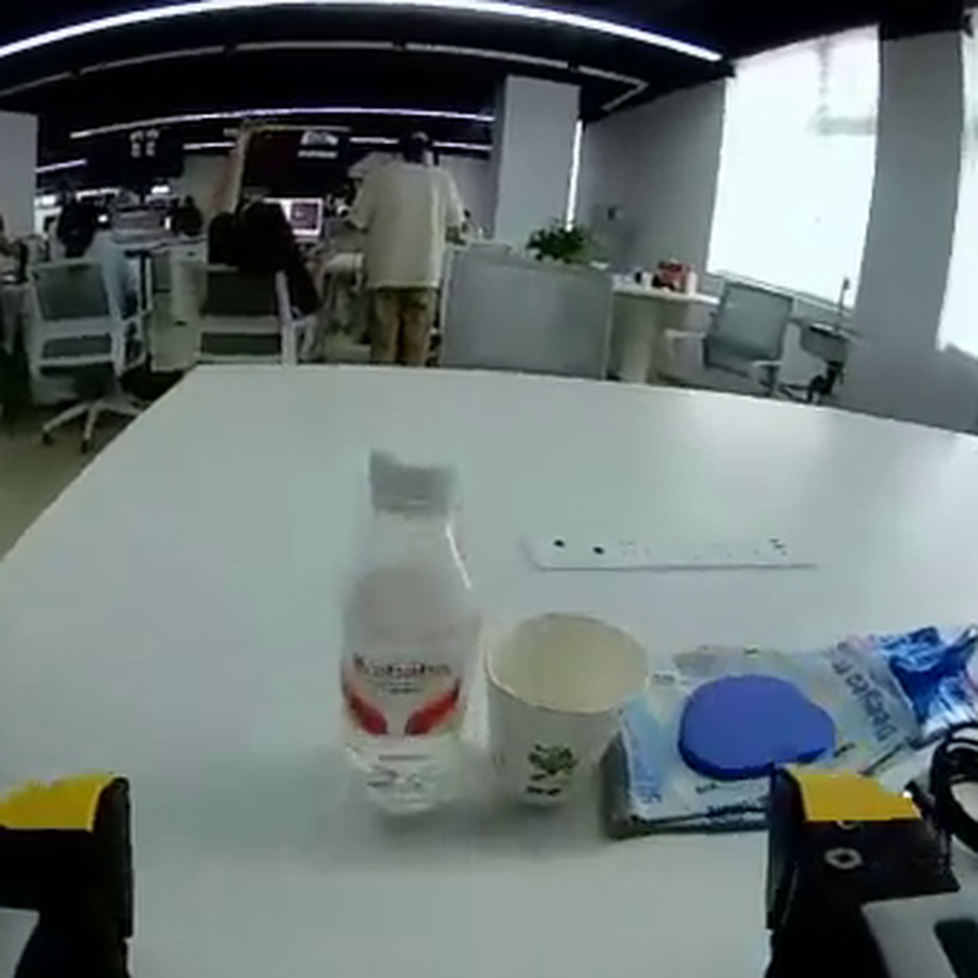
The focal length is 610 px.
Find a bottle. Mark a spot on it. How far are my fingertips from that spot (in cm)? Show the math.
Where the fingertips would meet: at (438, 748), depth ≈ 12.4 cm
Bottle: at (408, 641), depth ≈ 21.2 cm
Ahead = object depth - fingertip depth = 21.2 - 12.4 = 8.8 cm
Right of the fingertips ≈ -1.2 cm
Down from the fingertips ≈ -0.6 cm
Total distance = √(ahead² + right² + down²) = √(8.8² + (-1.2)² + (-0.6)²) = 8.9 cm
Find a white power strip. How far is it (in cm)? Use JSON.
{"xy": [666, 549], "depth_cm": 51.5}
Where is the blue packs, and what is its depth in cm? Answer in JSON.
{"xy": [778, 721], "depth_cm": 31.1}
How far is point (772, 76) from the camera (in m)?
2.899
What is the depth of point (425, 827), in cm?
26.0
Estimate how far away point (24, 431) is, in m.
2.717
